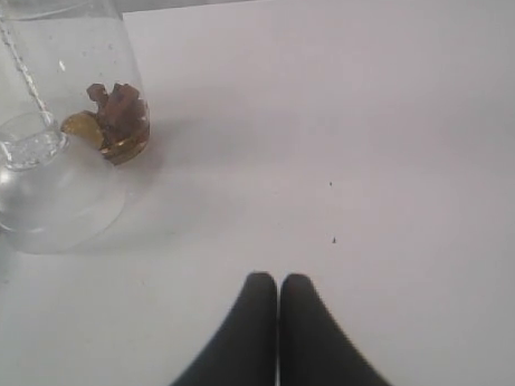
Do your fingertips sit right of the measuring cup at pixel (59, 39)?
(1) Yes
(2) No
(1) Yes
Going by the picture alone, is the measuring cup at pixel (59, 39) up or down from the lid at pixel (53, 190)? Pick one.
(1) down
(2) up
(2) up
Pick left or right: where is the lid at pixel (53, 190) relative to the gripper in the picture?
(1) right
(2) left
(2) left
